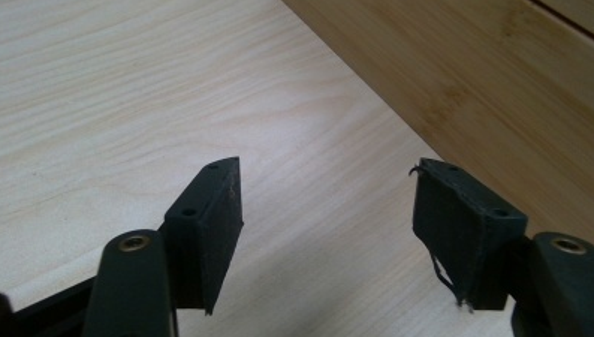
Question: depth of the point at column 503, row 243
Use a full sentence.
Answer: In this image, the depth of the point at column 503, row 243 is roughly 6.8 cm.

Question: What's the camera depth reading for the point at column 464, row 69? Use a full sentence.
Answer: Along the camera's viewing axis, the point at column 464, row 69 is 12.2 cm out.

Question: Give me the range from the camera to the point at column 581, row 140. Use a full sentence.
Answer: Relative to the camera, the point at column 581, row 140 sits at a depth of 9.9 cm.

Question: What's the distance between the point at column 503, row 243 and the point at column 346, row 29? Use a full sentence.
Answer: Between the point at column 503, row 243 and the point at column 346, row 29, the distance is 13.6 cm.

